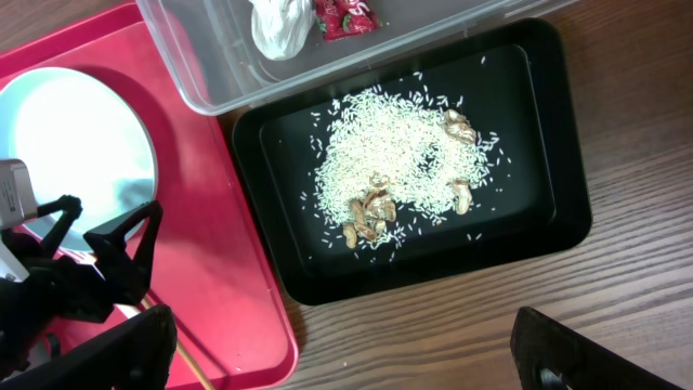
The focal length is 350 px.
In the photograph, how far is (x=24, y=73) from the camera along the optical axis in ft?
1.157

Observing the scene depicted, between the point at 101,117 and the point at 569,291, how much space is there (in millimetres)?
489

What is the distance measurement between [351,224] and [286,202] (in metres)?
0.068

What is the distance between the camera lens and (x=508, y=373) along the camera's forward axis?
1.176ft

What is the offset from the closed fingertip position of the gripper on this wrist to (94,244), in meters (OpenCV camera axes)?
(-0.178, 0.001, 0.154)

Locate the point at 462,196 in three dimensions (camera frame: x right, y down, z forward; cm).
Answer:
(11.0, 0.2, 32.2)

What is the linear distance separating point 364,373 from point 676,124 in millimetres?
371

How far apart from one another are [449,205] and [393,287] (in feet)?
0.305

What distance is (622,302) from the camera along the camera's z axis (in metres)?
0.330

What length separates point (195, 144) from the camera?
0.347 meters

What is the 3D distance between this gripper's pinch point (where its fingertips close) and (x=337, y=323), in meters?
0.294

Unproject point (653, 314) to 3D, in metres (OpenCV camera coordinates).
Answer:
(0.293, 0.114, 0.328)

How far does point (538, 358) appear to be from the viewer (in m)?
0.082

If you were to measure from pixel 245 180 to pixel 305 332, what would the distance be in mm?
178

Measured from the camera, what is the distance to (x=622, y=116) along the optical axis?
0.974ft

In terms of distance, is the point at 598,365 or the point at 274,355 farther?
the point at 274,355

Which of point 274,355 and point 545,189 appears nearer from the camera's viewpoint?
point 545,189

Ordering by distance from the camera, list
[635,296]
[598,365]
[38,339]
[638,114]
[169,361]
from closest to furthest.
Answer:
[598,365], [169,361], [38,339], [638,114], [635,296]

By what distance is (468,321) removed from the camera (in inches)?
13.86

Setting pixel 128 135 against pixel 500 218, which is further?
pixel 128 135

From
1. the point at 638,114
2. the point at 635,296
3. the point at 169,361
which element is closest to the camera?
the point at 169,361

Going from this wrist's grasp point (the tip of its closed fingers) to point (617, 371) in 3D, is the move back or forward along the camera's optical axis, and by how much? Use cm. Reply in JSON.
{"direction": "back", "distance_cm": 3.3}

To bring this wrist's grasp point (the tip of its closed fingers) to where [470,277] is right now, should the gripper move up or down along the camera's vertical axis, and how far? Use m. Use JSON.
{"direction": "down", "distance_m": 0.047}

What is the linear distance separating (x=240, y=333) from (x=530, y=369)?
35.7 cm

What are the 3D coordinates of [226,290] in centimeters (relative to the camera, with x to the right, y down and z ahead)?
(-12.5, 10.4, 37.7)

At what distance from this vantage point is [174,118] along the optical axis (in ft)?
1.127

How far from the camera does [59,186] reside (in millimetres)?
373
